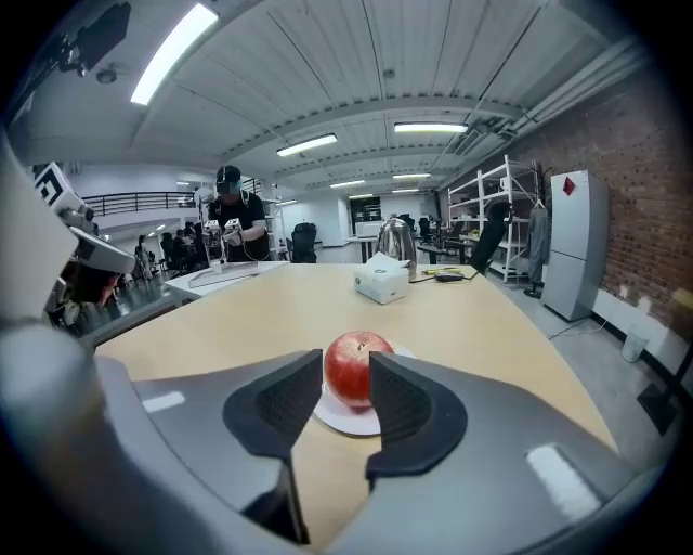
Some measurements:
Question: Depth to the apple @ [350, 365], please. Give it in metres.
Answer: 0.14

Question: At what distance from the camera does the surface at [383, 288] appear? Give it in metres.
Answer: 0.39

Question: Report the depth value at the surface at [345, 134]. Give it in metres.
Answer: 2.70

